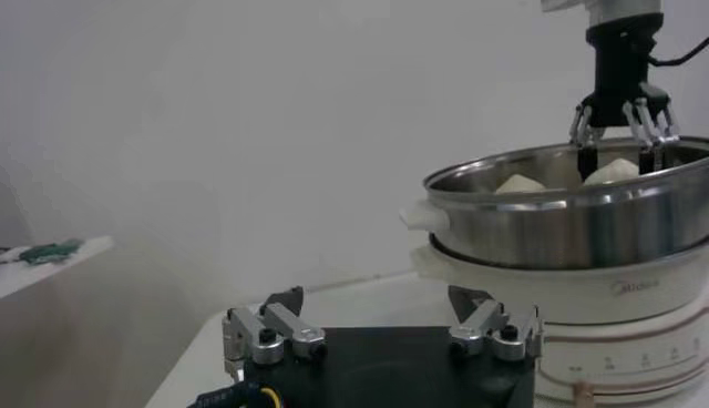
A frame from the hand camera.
Operator: Of pixel 161,193 and the steamer at 576,215, is the latter farther from the camera? Yes or no?
Robot: no
Operator: Is the gap between the camera and pixel 429,152 smaller than 40 centimetres? Yes or no?
Robot: no
Operator: What is the depth value of pixel 493,197? Don't use digits.
Robot: thirty-four centimetres
